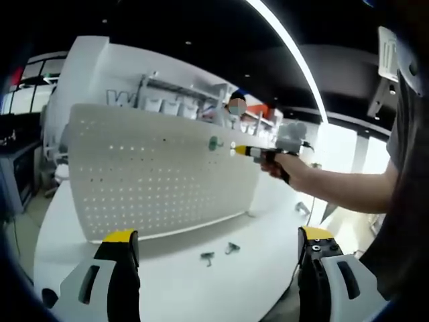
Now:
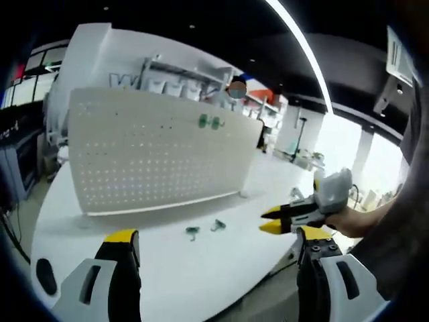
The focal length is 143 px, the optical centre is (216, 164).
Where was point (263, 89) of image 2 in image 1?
[258, 104]
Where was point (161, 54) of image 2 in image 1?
[158, 71]
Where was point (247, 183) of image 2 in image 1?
[253, 201]
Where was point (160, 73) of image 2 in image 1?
[157, 90]
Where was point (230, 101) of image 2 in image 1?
[230, 118]
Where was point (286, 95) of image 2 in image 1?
[281, 109]
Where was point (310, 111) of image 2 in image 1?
[305, 122]
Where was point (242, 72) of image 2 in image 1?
[237, 88]
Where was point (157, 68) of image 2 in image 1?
[154, 86]
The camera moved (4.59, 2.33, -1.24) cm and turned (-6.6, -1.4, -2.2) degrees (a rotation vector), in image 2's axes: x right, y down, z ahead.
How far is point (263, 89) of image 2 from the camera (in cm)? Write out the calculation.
In image 1: (258, 104)
Lens distortion: too large to triangulate
Depth ≈ 391.7 cm
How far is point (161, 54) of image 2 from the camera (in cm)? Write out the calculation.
In image 1: (158, 71)
Lens distortion: too large to triangulate
Depth ≈ 199.2 cm
